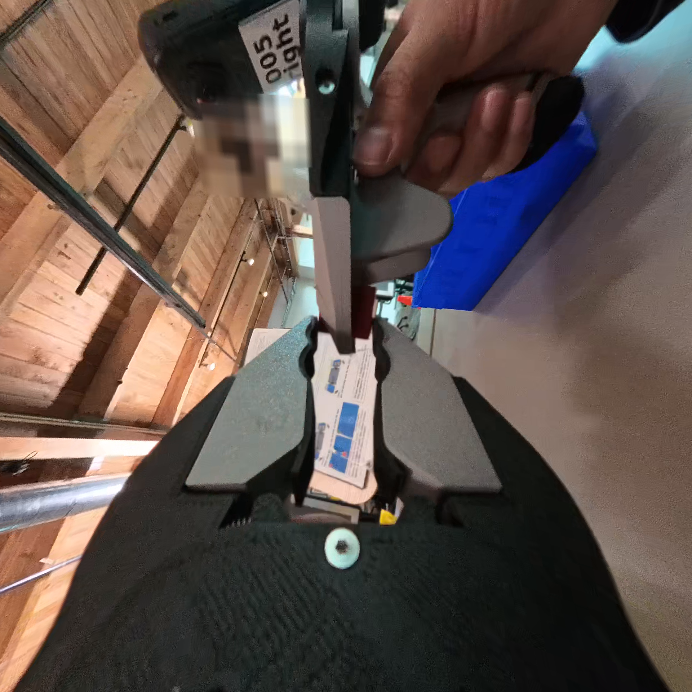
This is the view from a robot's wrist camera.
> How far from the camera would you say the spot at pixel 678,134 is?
approx. 196 millimetres
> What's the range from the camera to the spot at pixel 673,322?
approx. 176 millimetres
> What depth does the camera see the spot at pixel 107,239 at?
approx. 2283 millimetres
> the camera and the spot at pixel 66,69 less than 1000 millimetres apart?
no
